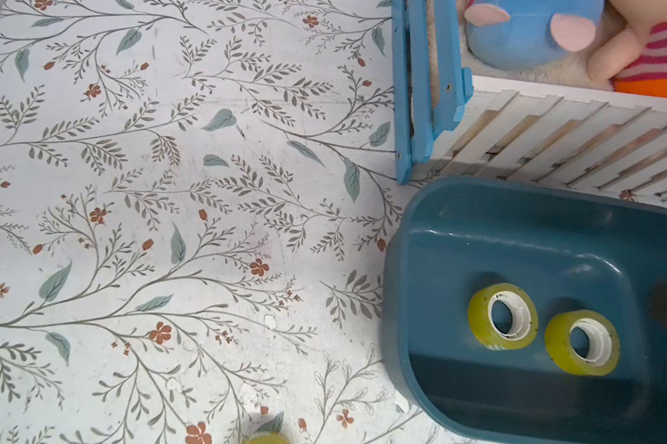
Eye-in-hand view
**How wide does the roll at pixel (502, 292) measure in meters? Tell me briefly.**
About 0.050 metres, judging by the image.

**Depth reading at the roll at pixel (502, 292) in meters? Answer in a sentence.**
The camera is 0.289 metres from the roll at pixel (502, 292).

